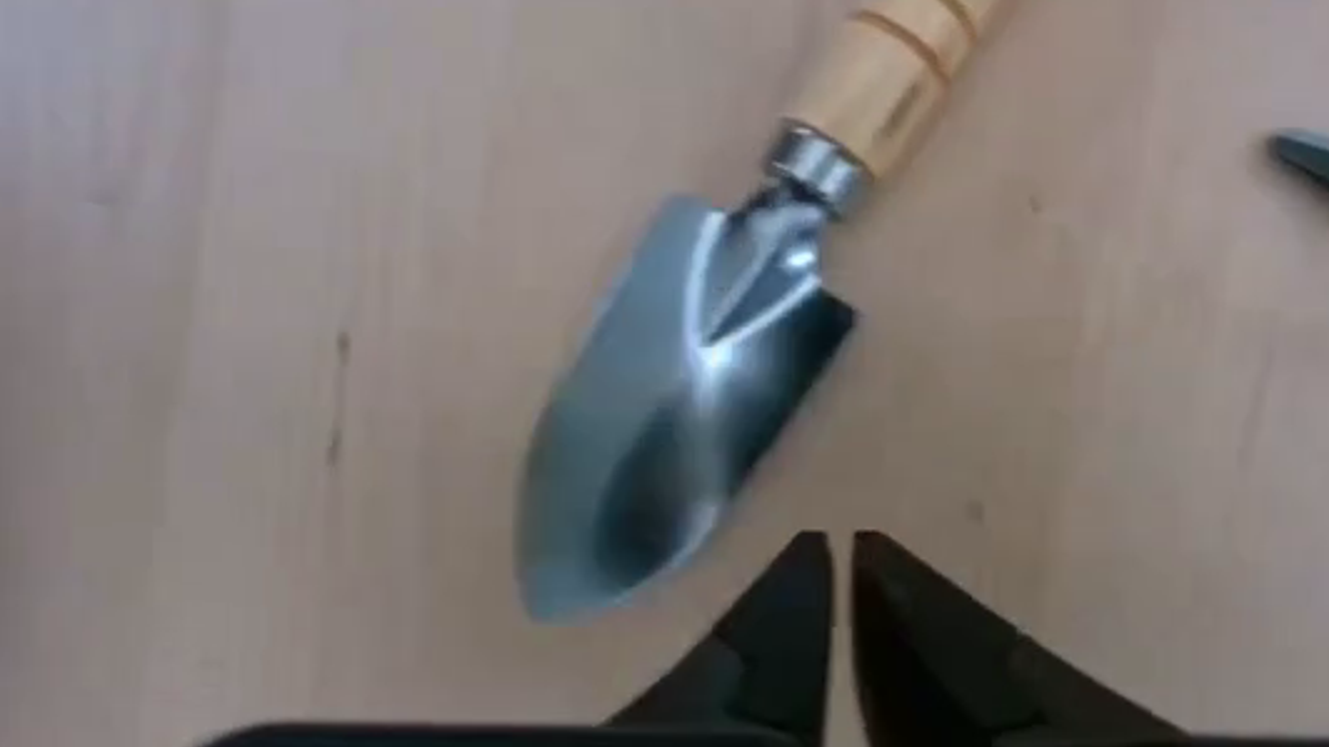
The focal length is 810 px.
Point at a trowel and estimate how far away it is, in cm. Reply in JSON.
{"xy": [720, 328], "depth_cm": 11.5}
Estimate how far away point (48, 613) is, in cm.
13.3
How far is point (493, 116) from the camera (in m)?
0.125
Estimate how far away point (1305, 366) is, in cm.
12.1
